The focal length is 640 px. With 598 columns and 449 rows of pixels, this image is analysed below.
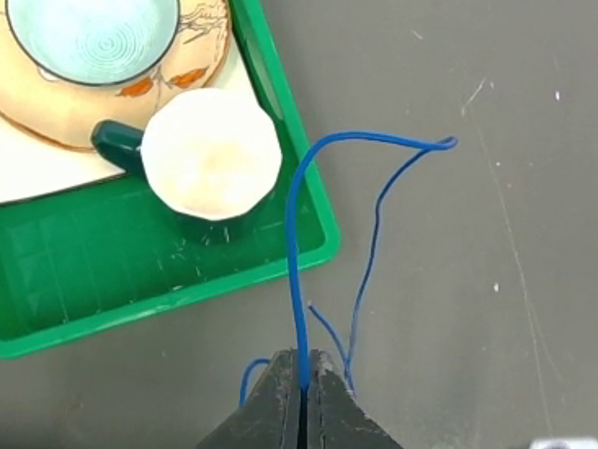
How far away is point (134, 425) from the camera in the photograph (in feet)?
1.49

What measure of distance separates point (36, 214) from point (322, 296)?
0.23 meters

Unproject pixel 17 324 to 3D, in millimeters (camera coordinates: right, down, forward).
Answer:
(-201, 71, 450)

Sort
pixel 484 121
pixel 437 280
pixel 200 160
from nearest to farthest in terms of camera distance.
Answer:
pixel 200 160
pixel 437 280
pixel 484 121

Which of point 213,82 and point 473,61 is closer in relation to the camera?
point 213,82

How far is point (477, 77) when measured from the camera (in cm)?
57.0

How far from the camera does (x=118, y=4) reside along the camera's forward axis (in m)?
0.46

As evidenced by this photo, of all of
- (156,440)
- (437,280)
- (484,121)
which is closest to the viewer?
(156,440)

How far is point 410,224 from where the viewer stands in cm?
52.6

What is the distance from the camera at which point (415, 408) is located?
1.599ft

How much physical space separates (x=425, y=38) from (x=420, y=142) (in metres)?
0.10

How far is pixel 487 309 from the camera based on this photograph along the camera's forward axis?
517 millimetres

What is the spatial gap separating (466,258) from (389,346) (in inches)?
3.91

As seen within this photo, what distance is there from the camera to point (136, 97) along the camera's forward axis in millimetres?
491

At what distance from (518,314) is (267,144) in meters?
0.27

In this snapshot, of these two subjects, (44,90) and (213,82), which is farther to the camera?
(213,82)

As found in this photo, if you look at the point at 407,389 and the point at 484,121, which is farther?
the point at 484,121

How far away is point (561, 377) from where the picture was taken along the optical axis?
51.2 cm

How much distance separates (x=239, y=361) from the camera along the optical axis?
18.77 inches

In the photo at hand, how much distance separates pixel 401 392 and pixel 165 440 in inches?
7.19

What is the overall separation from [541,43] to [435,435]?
1.186ft

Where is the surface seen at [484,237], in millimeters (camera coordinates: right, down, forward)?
(155, 11, 533)

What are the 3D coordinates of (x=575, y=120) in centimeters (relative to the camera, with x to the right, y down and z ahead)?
(24.6, -9.2, 57.5)
